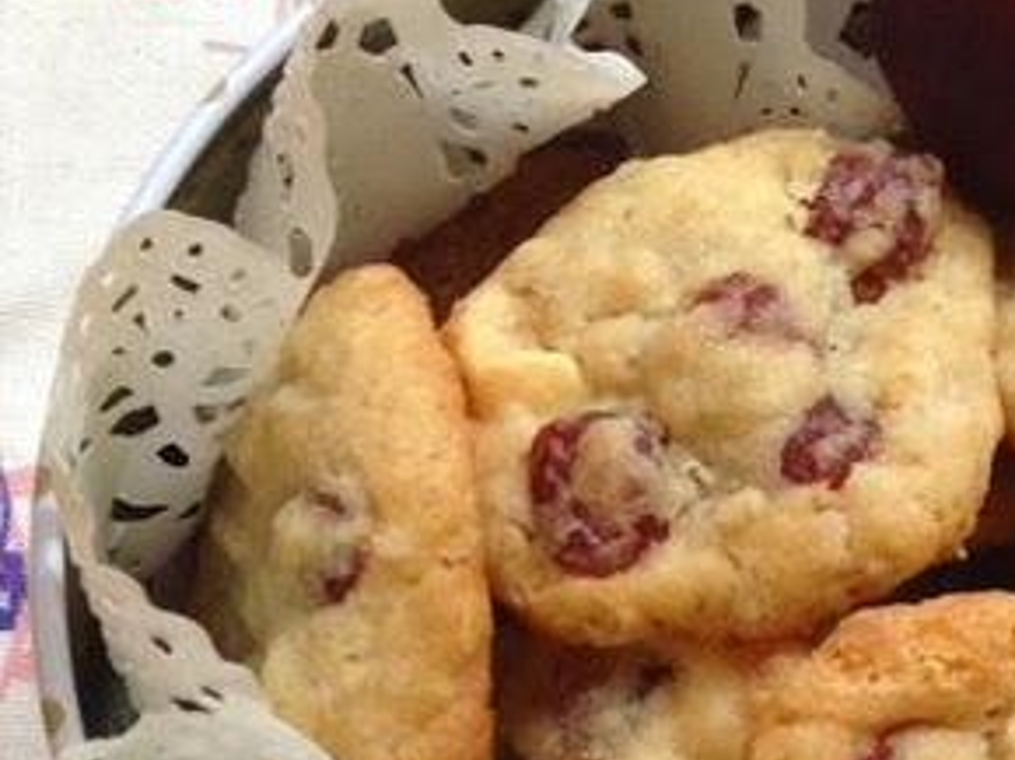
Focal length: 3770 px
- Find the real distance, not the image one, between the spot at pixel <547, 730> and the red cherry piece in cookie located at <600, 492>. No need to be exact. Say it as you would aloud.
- two centimetres
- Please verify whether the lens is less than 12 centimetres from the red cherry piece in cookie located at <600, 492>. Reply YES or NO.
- NO
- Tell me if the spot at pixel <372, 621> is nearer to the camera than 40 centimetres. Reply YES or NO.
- YES
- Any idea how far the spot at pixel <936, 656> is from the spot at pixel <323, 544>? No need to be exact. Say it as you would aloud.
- five centimetres
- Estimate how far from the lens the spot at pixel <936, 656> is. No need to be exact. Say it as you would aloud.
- twenty-seven centimetres
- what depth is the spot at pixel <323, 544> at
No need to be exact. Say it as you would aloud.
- twenty-eight centimetres
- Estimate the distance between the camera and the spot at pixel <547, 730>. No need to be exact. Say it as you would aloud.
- twenty-eight centimetres
